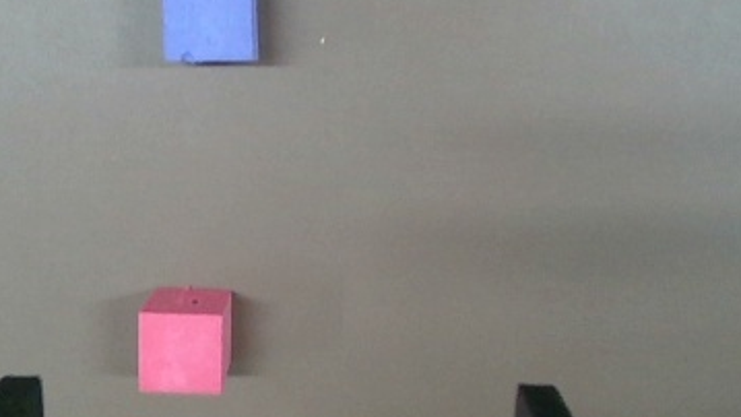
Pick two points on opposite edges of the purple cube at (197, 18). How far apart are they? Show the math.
True span ≈ 6.4 cm
Edges: (164, 20), (257, 17)
Span in the image = √((257 - 164)² + (20 - 17)²) = 93 px
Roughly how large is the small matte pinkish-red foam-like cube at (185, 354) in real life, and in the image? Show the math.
True span ≈ 7.5 cm
Edges: (185, 290), (185, 393)
Span in the image = 393 - 290 = 103 px
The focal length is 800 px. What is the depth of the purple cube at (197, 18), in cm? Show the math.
Depth = focal length × true span / span in the image = 800 × 6.4 / 93 = 55.1 cm
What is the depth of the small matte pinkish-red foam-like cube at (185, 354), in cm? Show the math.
Depth = focal length × true span / span in the image = 800 × 7.5 / 103 = 58.3 cm
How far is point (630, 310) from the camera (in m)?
0.635
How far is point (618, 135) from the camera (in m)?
0.622
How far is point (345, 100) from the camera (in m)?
0.615
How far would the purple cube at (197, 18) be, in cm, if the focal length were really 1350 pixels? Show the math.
Depth = focal length × true span / span in the image = 1350 × 6.4 / 93 = 92.9 cm
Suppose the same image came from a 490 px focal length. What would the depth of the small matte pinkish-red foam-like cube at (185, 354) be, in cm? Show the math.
Depth = focal length × true span / span in the image = 490 × 7.5 / 103 = 35.7 cm
